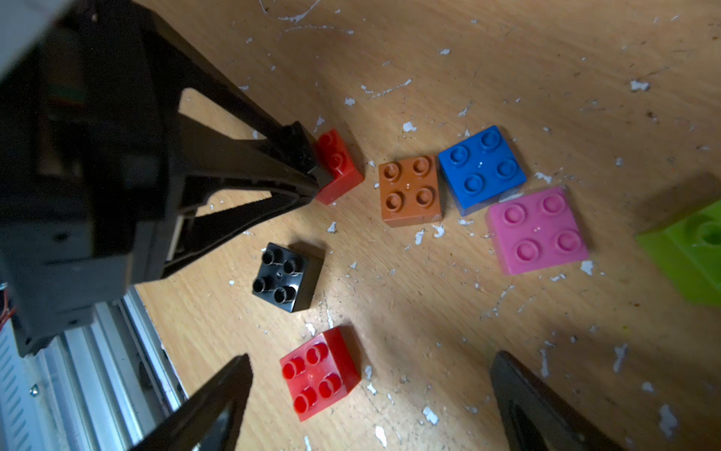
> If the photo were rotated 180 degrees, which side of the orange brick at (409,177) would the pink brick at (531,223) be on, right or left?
Left
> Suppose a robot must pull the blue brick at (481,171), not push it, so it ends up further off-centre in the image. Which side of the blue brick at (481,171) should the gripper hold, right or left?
Right
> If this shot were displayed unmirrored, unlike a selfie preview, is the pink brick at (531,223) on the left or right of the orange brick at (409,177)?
Right
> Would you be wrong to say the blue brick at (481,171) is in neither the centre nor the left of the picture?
No
